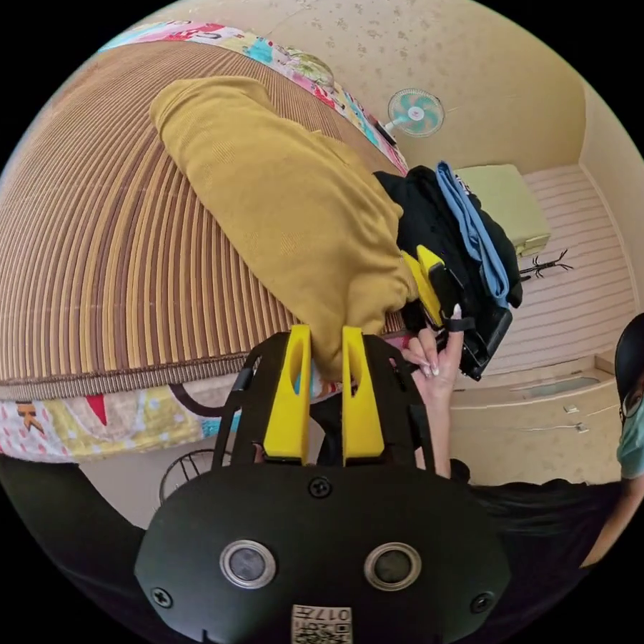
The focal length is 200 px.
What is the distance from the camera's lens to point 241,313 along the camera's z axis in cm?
15.0

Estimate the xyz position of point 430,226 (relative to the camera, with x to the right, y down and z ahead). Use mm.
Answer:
(199, -180, 318)

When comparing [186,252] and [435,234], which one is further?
[435,234]

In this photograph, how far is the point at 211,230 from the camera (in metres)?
0.142

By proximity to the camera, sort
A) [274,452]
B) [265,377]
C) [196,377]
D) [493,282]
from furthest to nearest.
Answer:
1. [493,282]
2. [196,377]
3. [265,377]
4. [274,452]

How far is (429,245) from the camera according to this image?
1.028ft

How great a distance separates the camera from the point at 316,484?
4.6 centimetres

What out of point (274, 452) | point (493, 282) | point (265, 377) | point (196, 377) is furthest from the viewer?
point (493, 282)

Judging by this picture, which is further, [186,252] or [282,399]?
[186,252]

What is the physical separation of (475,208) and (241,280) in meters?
0.437

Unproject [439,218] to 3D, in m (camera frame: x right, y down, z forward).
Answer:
(0.224, -0.203, 0.322)

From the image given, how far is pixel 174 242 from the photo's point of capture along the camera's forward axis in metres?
0.120

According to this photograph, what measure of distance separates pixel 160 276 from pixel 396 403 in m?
0.160

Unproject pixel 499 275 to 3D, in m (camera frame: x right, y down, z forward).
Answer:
(0.285, -0.079, 0.243)

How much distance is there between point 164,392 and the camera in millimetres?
104

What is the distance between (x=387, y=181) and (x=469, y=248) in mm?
191

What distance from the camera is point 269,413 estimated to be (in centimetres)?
7.2

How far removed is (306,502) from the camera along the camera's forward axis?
4.0cm

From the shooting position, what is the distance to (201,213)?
13.7cm

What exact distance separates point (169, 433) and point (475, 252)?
46.6 cm

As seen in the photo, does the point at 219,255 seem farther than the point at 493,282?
No

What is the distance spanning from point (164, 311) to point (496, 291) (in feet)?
1.393

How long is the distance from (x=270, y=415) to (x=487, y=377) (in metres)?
2.631
